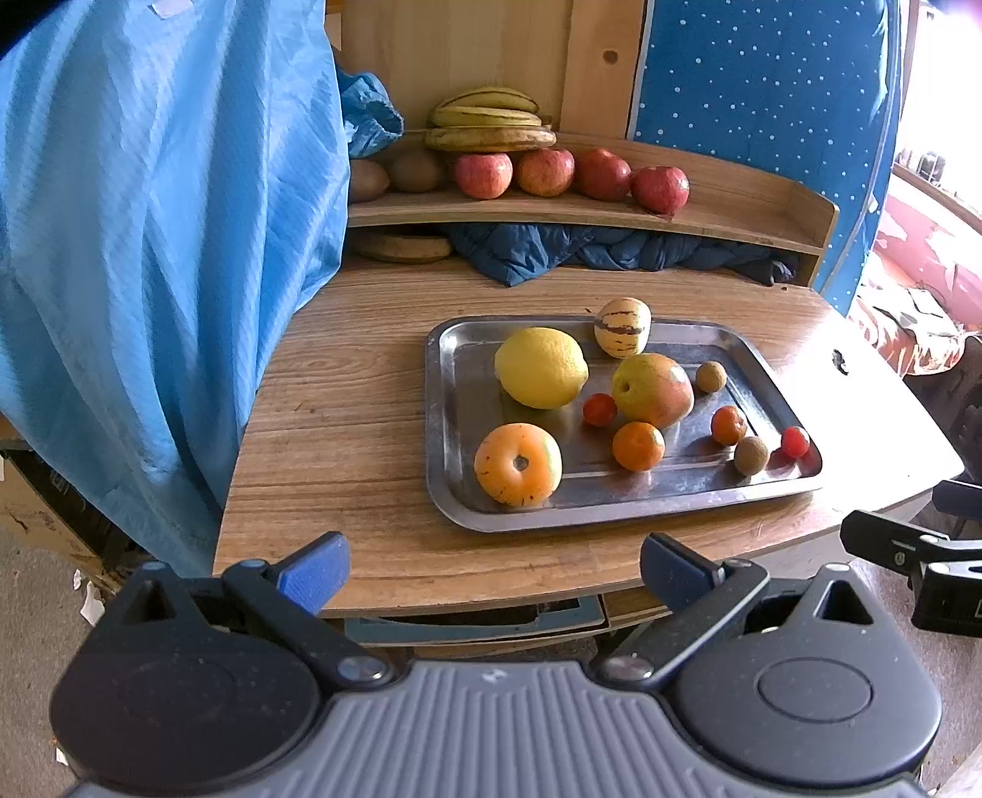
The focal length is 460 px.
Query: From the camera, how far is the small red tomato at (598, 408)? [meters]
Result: Close to 0.298 m.
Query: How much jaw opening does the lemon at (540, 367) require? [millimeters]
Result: Maybe 57 mm.
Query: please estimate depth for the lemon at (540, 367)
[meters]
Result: I'd estimate 0.289 m.
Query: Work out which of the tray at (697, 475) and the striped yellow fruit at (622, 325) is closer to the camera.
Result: Looks like the tray.
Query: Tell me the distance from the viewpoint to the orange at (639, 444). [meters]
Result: Depth: 0.268 m.
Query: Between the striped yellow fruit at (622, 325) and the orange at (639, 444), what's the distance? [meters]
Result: It comes to 0.110 m.
